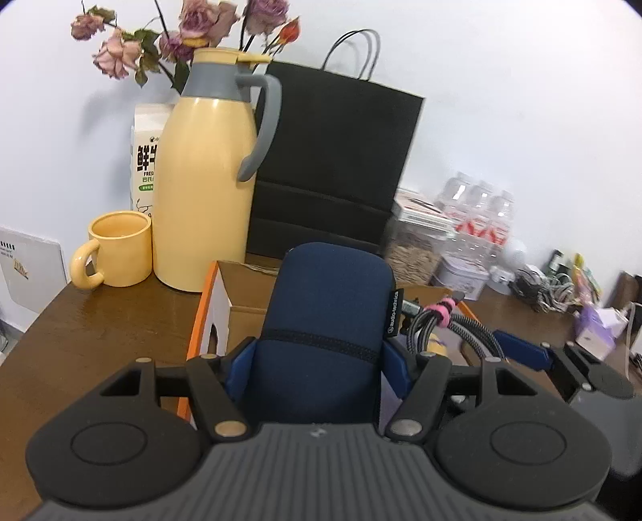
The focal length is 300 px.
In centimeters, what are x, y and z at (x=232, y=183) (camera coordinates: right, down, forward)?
(-10.2, -9.9, 33.5)

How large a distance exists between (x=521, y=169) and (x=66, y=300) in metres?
0.89

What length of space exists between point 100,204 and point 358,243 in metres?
0.61

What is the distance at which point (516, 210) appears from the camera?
23.86 inches

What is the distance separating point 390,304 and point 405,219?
0.33 metres

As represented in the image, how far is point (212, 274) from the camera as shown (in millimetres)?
306

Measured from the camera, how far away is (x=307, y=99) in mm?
413

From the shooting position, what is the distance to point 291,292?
15.1 cm

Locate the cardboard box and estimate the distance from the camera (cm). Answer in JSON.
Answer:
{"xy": [244, 296], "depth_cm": 36.6}

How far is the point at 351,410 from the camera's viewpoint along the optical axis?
4.82 inches

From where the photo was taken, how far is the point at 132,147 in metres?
0.36

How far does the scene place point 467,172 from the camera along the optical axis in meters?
0.57

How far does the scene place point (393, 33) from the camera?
42.8 centimetres

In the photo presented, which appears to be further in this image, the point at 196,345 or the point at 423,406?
the point at 196,345

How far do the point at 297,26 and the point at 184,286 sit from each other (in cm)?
36.3

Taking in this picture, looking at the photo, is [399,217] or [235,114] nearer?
[235,114]

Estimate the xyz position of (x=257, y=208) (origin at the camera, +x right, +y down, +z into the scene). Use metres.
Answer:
(-0.102, -0.099, 0.485)

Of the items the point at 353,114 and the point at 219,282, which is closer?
the point at 219,282
